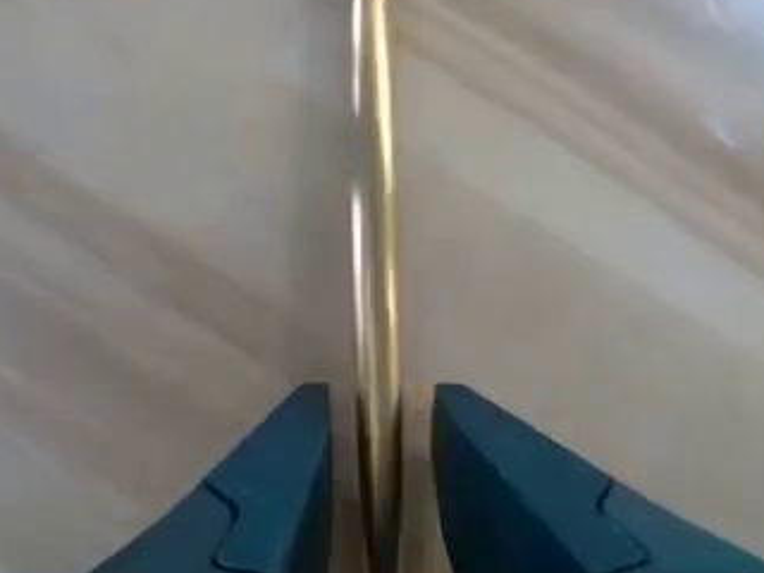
- What forward distance along the gripper's axis separates the fingertips from the gold utensil at (368,208)?
- ~2.8 cm
- How much should the hand move in the plane at right angles to the fingers to point right at the gold utensil at (368,208)?
- 0.2 cm to the left, 2.2 cm up
